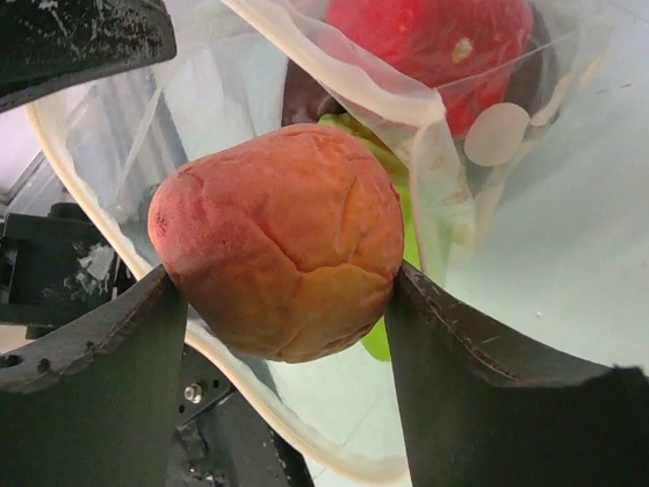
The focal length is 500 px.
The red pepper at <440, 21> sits 11 cm from the gripper's fingertips.
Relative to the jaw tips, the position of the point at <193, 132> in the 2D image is higher.
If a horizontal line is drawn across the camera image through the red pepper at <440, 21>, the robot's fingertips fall below it.
